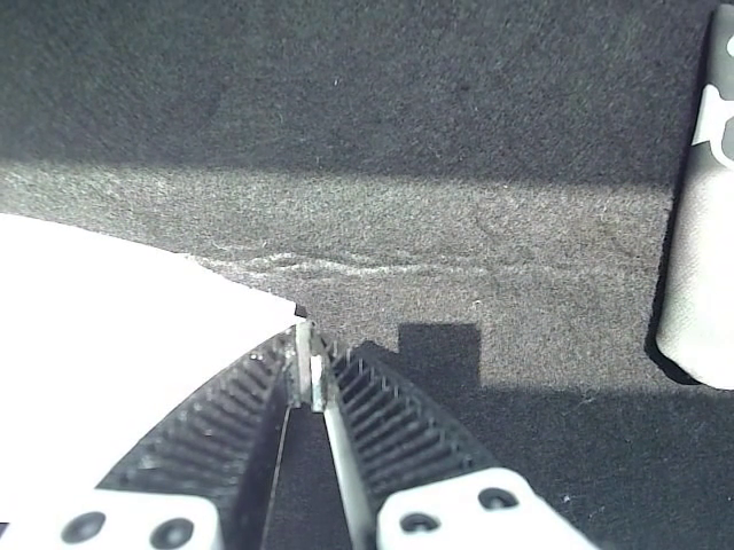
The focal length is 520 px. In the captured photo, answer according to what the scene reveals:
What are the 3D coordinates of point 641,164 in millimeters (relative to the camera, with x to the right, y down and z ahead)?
(115, -41, 210)

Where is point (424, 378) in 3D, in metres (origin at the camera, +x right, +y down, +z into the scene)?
(0.031, 0.050, 0.232)

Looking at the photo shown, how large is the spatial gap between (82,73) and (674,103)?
22.4cm

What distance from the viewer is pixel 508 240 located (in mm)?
217

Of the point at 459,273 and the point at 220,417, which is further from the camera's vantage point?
the point at 459,273

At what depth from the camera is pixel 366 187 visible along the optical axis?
0.21m

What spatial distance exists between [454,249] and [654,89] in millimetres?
97

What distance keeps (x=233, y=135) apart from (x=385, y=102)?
59 mm

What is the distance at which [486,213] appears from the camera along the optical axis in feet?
0.70

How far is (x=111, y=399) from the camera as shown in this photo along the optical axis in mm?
211

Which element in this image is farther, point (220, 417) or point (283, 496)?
point (283, 496)

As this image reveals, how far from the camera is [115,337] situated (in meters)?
0.21

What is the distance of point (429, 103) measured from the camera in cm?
19.9

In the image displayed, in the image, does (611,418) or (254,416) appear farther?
(611,418)

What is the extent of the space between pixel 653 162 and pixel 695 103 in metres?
0.03

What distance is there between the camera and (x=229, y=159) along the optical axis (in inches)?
7.86

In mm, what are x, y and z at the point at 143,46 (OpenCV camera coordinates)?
(-76, -79, 188)

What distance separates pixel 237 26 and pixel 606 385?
0.705 feet

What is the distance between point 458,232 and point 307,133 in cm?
7.2

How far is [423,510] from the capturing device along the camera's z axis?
0.247 ft

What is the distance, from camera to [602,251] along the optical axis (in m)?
0.22
